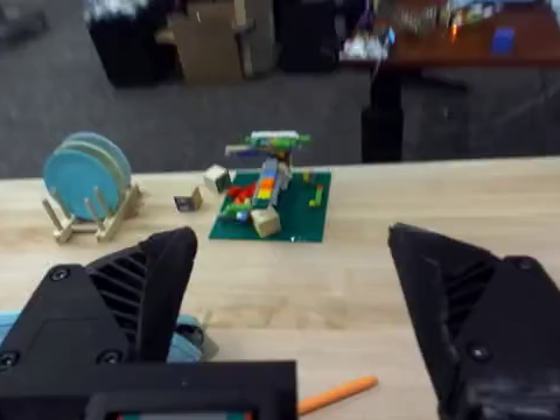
### Which of the surface at (554,134) and the surface at (285,247) is the camera farther from?
the surface at (554,134)

### Please compare the surface at (233,215) and the surface at (371,124) and say which is nearer to the camera.
the surface at (233,215)

### Less than 10 feet from the camera: is that where the surface at (524,130) is?
yes

